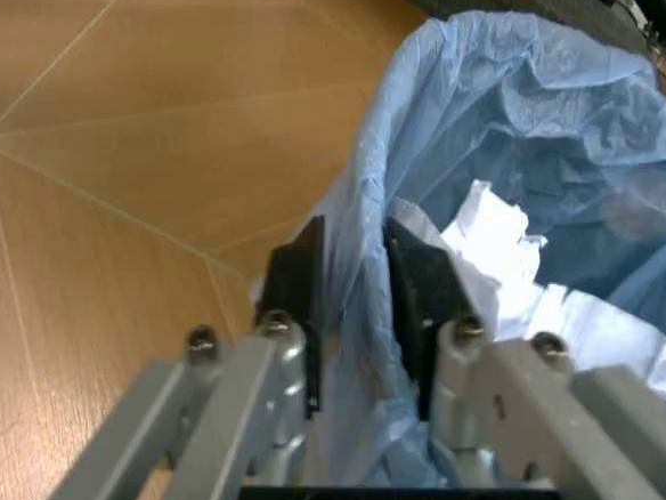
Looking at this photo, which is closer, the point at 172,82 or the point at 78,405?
the point at 78,405

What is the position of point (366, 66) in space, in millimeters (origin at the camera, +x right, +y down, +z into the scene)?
(52, -213, 567)

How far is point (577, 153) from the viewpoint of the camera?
0.170m

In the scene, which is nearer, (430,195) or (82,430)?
(430,195)

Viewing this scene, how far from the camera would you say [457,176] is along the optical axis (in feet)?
0.587

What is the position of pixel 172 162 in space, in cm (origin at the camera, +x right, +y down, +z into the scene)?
(-16.0, -6.5, 36.2)

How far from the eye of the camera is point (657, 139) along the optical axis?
0.159 metres

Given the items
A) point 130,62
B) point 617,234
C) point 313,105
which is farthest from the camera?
point 313,105

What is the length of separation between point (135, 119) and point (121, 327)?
0.169m

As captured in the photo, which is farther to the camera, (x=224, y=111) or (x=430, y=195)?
(x=224, y=111)

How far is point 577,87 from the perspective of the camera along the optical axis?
15.3 centimetres

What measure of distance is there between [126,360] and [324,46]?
1.383ft

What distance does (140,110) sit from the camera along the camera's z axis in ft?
1.219

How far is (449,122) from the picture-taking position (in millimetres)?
157

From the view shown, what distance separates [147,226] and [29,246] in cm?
8.5

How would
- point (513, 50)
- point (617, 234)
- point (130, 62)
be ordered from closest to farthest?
1. point (513, 50)
2. point (617, 234)
3. point (130, 62)

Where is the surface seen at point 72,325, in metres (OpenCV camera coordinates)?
(-0.196, 0.043, 0.271)

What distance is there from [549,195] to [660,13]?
4.086 feet

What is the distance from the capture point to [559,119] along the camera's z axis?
6.35 inches

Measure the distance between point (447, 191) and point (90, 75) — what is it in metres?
0.370

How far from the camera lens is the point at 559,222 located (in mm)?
190

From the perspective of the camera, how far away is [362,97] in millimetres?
532

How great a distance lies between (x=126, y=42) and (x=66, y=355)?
0.270 meters
